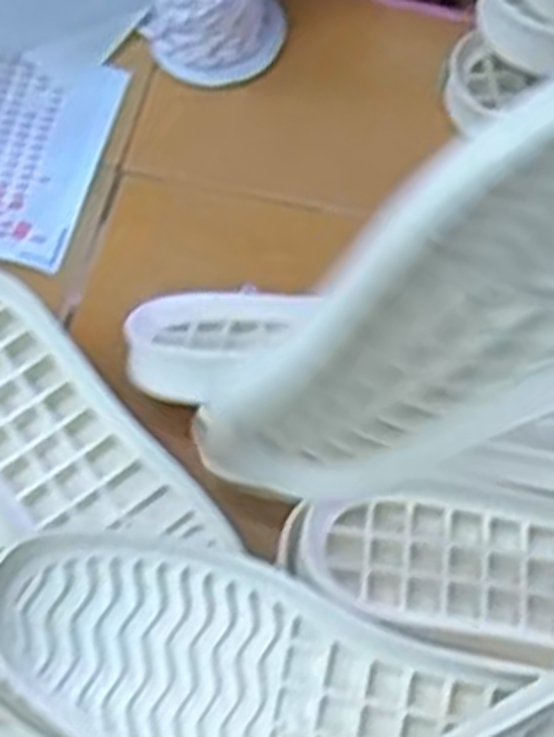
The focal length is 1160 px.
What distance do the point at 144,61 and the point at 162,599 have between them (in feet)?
1.199

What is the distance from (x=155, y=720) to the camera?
46.5 cm

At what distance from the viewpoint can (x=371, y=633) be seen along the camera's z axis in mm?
473

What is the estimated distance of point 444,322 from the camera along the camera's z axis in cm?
36.2

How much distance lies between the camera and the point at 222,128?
0.708 metres

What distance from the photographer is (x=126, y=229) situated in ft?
2.223

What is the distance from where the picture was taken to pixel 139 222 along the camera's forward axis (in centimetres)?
68.1

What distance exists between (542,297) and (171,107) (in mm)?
416

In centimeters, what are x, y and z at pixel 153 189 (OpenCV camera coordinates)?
(-7.0, -10.1, 69.2)

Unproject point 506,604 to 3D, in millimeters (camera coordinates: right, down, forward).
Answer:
(101, 104, 499)

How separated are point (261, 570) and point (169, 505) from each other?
0.288 ft

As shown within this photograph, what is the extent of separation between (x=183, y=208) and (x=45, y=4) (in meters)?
0.160

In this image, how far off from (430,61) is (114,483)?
1.069ft

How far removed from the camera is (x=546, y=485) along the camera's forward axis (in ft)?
1.703

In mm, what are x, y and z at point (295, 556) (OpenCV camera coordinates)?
(8, 84, 511)

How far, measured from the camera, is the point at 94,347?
641 mm

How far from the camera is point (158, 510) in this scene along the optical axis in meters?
0.552
